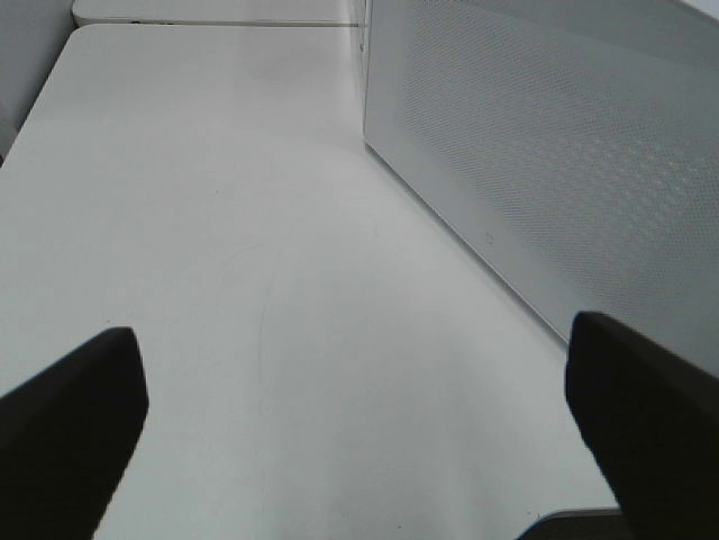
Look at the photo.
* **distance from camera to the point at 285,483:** 33.7 centimeters
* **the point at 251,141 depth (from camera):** 54.9 centimeters
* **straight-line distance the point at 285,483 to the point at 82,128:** 40.9 centimeters
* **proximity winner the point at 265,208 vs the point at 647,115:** the point at 647,115
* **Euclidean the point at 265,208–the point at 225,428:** 19.8 centimeters
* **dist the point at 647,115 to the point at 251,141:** 37.0 centimeters
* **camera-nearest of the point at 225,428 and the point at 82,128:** the point at 225,428
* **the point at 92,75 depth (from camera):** 61.6 centimeters
